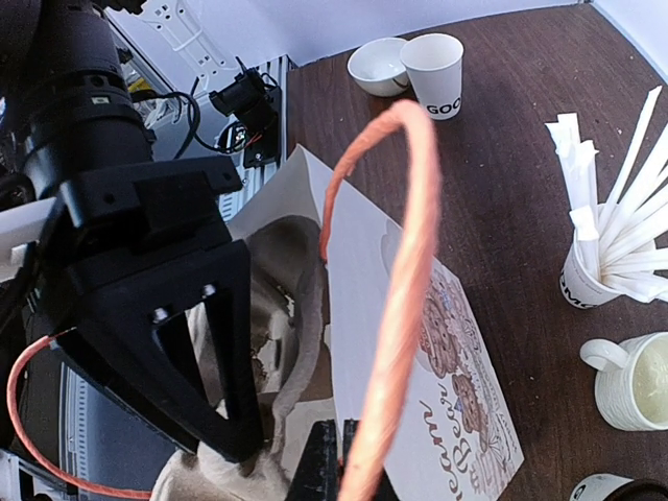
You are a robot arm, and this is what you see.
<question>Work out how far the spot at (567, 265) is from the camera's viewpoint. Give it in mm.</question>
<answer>Depth: 313 mm.</answer>
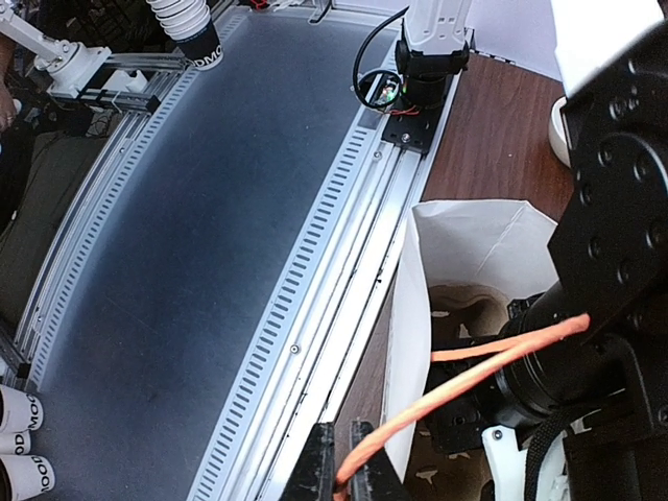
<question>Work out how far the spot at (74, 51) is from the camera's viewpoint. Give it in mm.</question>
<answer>Depth: 564 mm.</answer>
